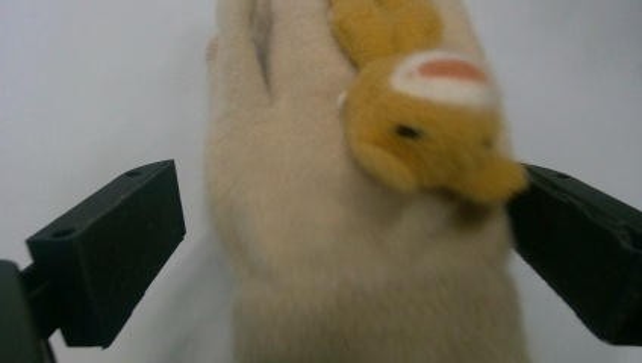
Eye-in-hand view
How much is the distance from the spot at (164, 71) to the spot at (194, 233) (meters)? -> 0.075m
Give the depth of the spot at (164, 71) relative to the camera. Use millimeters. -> 146mm
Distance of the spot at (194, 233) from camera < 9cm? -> no
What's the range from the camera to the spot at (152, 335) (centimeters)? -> 11.4cm
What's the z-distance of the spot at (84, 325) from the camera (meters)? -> 0.063m
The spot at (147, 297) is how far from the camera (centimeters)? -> 11.8cm
